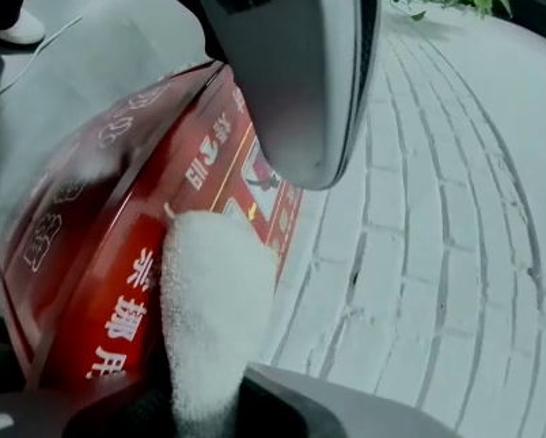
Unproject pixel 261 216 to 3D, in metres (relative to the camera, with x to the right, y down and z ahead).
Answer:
(-0.009, -0.002, 0.170)

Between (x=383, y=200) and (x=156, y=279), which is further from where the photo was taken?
(x=383, y=200)

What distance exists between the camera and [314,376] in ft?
0.680

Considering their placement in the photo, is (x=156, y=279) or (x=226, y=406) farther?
(x=156, y=279)

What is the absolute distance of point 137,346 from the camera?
6.1 cm

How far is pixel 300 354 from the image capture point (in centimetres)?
22.5

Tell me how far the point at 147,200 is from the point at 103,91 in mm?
696

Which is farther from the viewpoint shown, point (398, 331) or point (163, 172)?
point (398, 331)

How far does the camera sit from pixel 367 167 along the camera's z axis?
1.225 ft

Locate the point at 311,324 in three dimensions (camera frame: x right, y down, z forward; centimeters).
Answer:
(5.5, 13.0, 24.5)

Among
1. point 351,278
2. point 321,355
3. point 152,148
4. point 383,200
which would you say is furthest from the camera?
point 383,200

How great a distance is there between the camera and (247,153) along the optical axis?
5.70 inches

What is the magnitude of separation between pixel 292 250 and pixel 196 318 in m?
0.248

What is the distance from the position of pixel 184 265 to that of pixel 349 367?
242 millimetres

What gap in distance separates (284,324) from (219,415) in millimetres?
208

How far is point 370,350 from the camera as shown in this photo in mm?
216

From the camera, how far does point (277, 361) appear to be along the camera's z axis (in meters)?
0.223

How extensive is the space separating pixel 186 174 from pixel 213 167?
0.85 inches

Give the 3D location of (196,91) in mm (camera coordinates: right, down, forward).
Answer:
(-37, -70, 101)

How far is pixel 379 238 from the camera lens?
0.971 ft

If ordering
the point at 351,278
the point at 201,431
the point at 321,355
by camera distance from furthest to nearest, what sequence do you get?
1. the point at 351,278
2. the point at 321,355
3. the point at 201,431

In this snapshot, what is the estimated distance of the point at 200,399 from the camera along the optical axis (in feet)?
0.177
